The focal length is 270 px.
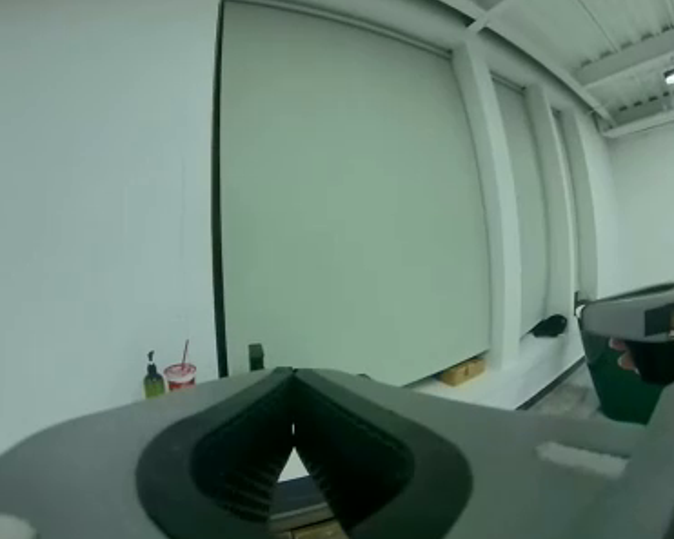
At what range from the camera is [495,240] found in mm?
1567

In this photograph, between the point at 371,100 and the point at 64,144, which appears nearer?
the point at 64,144

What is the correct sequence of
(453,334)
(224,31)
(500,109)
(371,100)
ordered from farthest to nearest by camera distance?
1. (500,109)
2. (453,334)
3. (371,100)
4. (224,31)

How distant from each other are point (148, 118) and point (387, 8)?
1424 mm

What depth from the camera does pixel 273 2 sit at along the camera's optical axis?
0.964 metres

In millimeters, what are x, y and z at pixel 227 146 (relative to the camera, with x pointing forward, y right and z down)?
(942, -419, -484)

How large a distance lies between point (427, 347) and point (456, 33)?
1.945m

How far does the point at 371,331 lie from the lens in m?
1.265

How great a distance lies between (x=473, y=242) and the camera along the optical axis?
159.1cm

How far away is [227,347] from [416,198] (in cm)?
112.9

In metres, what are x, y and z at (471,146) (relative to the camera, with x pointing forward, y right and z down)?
(1.609, 0.889, -0.765)

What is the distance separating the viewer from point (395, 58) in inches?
52.64

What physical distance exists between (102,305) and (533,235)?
2.633m

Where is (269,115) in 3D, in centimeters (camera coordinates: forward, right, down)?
(102.3, -27.1, -65.7)

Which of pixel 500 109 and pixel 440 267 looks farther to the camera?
pixel 500 109

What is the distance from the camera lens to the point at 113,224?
0.677 meters

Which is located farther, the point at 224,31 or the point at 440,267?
the point at 440,267

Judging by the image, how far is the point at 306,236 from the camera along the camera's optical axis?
1102 millimetres

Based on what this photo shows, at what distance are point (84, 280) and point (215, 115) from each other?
31.11 inches

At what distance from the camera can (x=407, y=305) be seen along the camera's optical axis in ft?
4.447

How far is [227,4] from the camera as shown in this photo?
88.8 cm

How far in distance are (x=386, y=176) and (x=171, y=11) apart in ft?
3.968

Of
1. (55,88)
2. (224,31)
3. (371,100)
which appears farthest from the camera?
(371,100)
